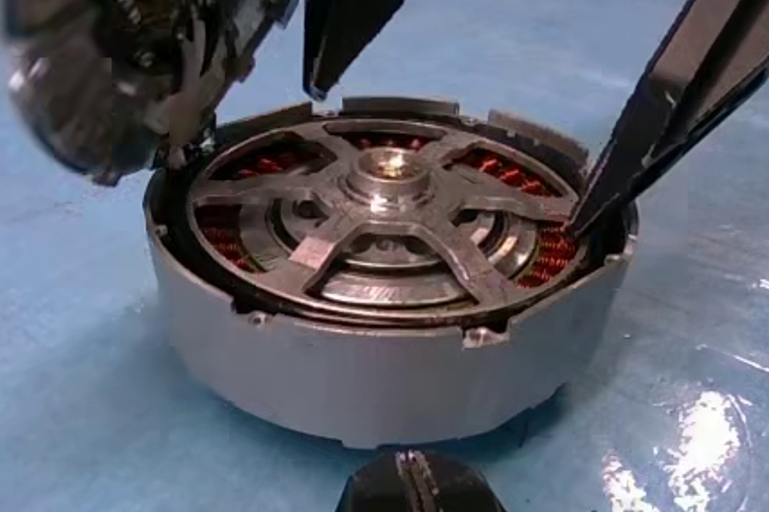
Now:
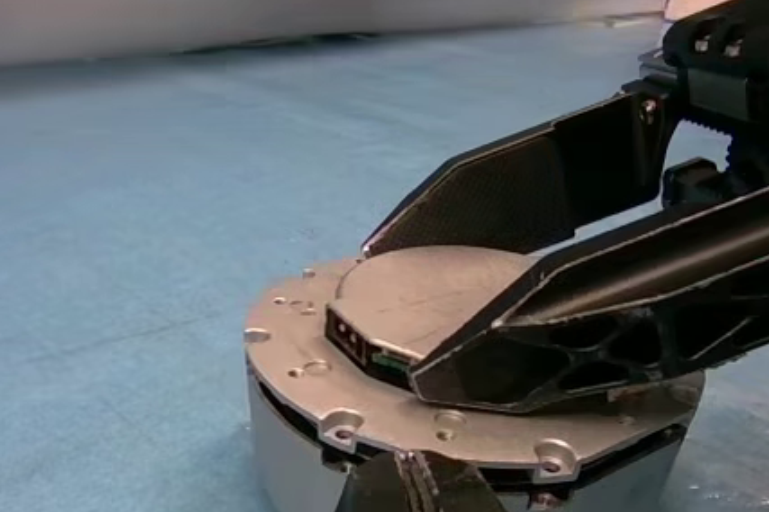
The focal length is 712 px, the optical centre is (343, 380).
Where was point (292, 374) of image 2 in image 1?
moved
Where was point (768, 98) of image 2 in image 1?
moved
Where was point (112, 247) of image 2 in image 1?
out of view
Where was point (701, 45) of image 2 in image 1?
moved
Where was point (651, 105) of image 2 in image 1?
out of view
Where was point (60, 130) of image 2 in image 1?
out of view
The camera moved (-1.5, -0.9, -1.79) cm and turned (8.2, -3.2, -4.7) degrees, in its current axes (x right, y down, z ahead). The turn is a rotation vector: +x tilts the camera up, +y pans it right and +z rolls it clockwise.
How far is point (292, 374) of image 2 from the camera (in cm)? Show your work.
Same point in image 1: it moved, so can't triangulate
Depth ≈ 13.5 cm
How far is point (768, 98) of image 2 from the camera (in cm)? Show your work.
Same point in image 1: it moved, so can't triangulate
Depth ≈ 11.9 cm
